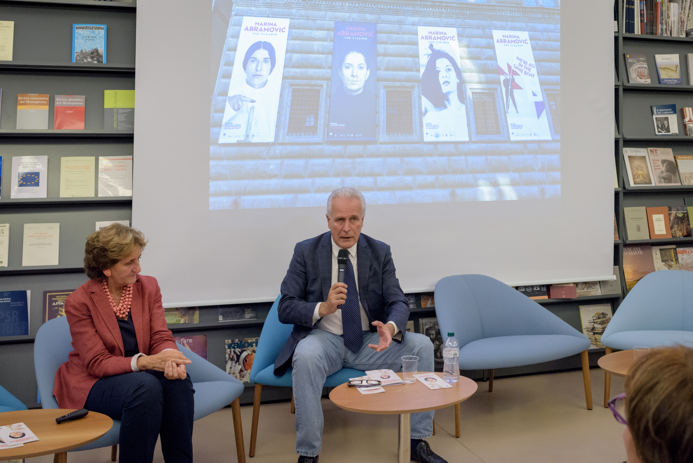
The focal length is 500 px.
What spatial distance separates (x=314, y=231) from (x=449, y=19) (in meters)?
1.67

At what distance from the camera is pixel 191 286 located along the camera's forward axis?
2.91m

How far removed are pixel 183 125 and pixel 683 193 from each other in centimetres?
376

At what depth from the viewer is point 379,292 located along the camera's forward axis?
2.61 metres

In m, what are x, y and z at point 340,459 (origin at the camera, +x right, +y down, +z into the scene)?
(-0.03, 1.08, 2.35)

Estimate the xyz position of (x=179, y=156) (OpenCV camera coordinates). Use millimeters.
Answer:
(-974, -435, 2891)

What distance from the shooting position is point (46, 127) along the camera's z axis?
9.46ft

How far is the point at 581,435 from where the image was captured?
2539 mm

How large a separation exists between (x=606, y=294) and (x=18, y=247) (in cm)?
389

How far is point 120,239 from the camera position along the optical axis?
201 cm

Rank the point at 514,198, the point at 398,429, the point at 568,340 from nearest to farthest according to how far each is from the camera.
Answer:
the point at 398,429 < the point at 568,340 < the point at 514,198

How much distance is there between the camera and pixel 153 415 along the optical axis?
180 cm

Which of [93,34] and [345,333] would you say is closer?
[345,333]

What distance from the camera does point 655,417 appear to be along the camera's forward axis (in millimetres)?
590

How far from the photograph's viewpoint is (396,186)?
3.19 m

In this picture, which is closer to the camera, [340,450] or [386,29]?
[340,450]

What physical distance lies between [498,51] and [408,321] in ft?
6.34

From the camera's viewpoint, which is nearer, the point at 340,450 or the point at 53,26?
the point at 340,450

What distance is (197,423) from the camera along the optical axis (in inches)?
112

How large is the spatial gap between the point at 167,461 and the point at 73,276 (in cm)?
152

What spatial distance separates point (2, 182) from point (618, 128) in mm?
4139

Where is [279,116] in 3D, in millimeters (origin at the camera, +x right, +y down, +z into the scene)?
(-409, -704, 3039)

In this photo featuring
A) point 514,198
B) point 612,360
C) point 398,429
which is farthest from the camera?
point 514,198
